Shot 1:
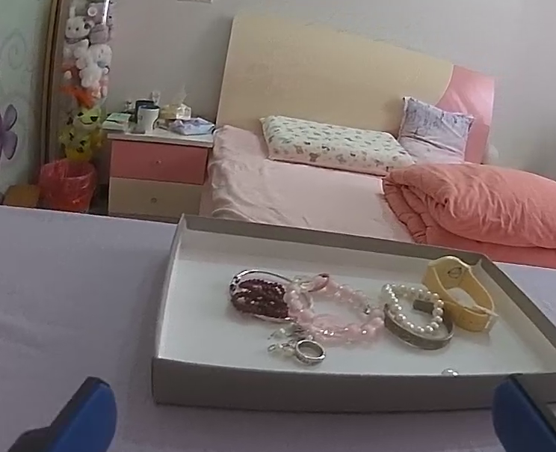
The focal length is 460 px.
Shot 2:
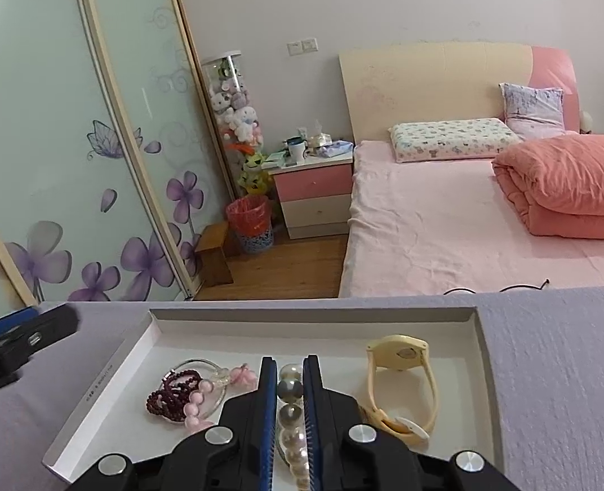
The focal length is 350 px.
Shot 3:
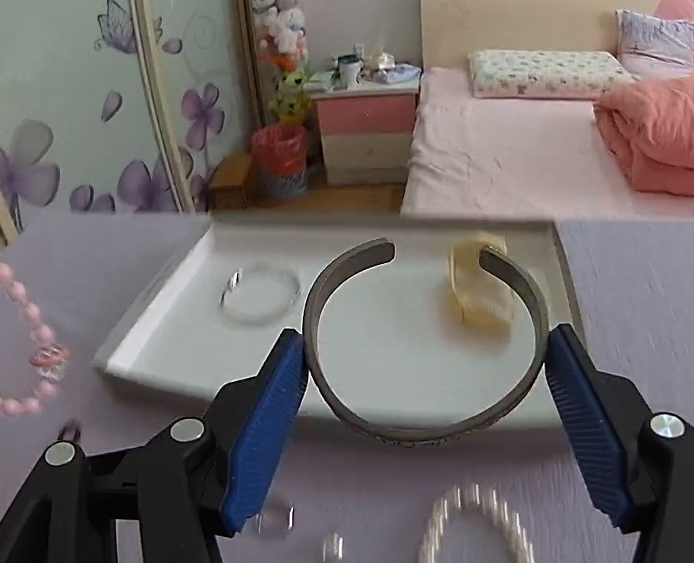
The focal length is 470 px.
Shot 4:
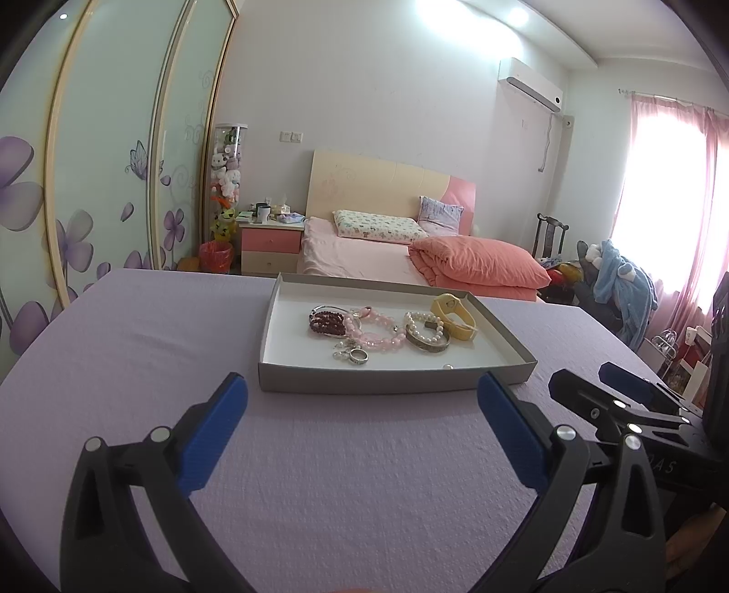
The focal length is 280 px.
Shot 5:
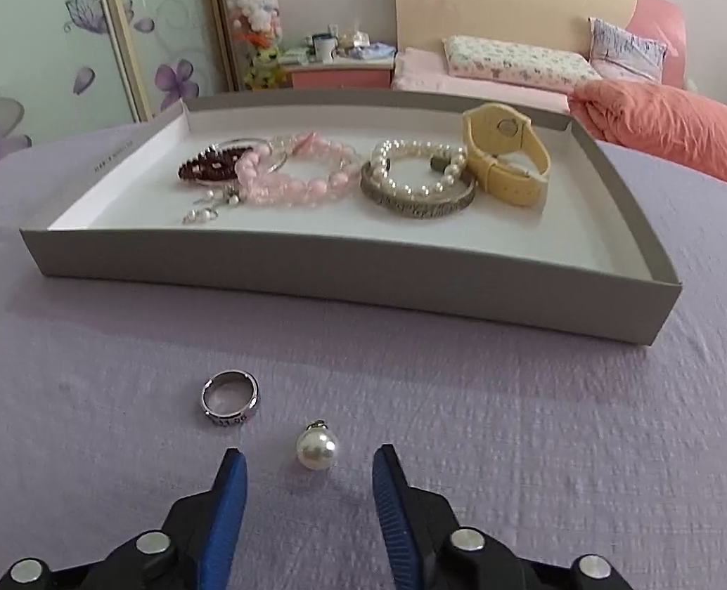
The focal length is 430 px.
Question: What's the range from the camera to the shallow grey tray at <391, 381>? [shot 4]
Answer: 26 cm

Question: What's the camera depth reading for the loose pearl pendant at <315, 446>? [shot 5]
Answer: 13 cm

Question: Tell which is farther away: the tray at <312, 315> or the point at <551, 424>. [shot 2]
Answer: the tray at <312, 315>

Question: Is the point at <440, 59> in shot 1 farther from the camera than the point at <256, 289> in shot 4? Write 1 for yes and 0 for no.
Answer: 1

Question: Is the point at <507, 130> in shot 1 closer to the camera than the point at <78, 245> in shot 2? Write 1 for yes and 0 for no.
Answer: 0

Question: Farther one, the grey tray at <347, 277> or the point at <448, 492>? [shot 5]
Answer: the grey tray at <347, 277>

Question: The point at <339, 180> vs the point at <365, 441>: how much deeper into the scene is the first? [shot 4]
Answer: 185 cm

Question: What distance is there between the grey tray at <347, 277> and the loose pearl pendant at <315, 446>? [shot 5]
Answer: 7 cm

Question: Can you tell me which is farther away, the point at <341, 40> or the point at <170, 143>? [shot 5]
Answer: the point at <341, 40>

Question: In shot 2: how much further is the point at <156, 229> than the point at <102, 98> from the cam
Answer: 33 cm

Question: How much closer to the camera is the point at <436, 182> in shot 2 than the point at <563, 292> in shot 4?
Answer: 67 cm

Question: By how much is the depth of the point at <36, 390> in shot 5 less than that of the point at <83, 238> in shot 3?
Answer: 37 cm

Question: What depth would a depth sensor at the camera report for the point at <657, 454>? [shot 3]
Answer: 6 cm

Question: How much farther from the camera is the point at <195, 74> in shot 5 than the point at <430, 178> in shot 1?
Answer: 35 cm

